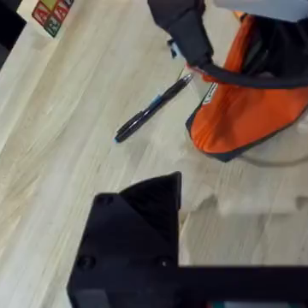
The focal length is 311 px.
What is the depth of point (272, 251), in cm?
36.0
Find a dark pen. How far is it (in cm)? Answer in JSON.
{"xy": [154, 108], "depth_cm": 43.8}
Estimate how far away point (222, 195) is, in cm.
39.1
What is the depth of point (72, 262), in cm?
41.4
